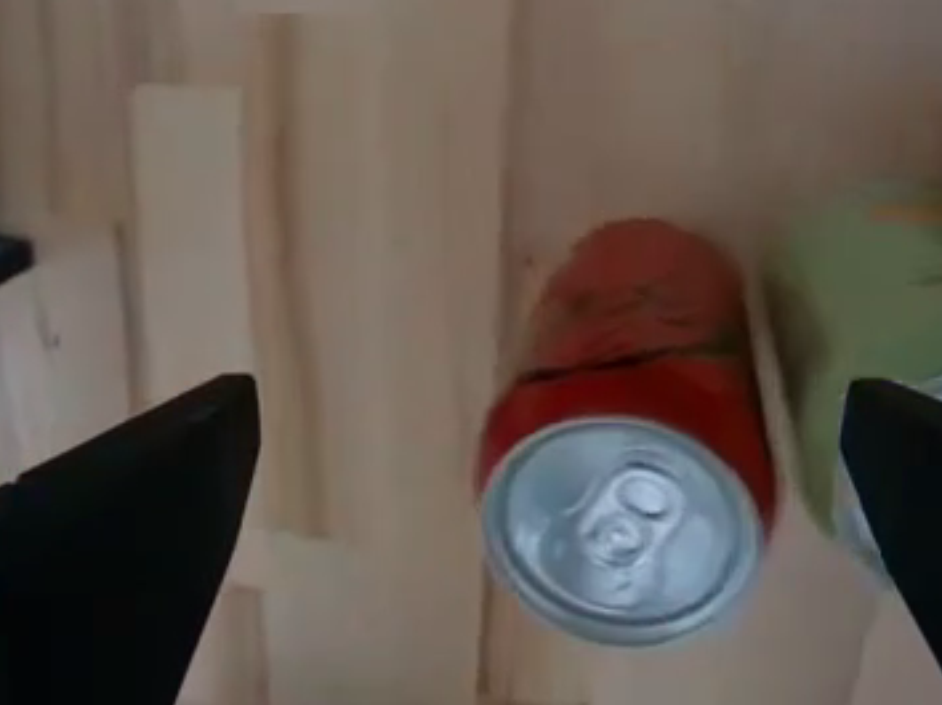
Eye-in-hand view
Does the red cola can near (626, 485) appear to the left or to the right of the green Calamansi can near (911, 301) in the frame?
left
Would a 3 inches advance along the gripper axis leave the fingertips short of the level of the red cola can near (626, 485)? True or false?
false
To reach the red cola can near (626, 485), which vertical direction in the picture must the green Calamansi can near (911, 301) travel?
down
